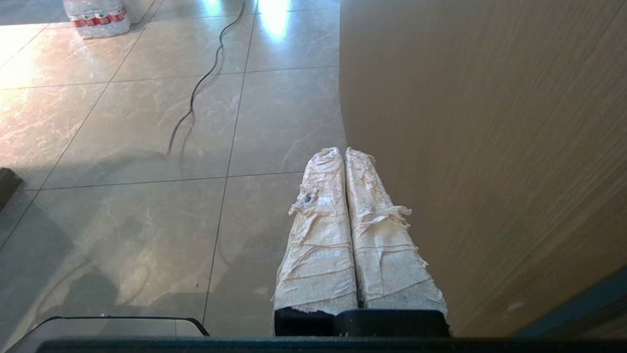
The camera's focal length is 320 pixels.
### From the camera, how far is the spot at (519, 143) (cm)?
19.9 centimeters, roughly.

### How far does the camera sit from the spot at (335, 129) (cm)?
Looks like 113.9 centimeters.

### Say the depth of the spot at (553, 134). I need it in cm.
The spot at (553, 134) sits about 17.3 centimeters away.

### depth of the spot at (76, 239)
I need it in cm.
Somewhere near 88.4 centimeters.

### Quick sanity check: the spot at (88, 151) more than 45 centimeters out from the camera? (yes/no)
yes

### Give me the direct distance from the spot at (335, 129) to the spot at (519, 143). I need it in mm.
It's about 954 millimeters.

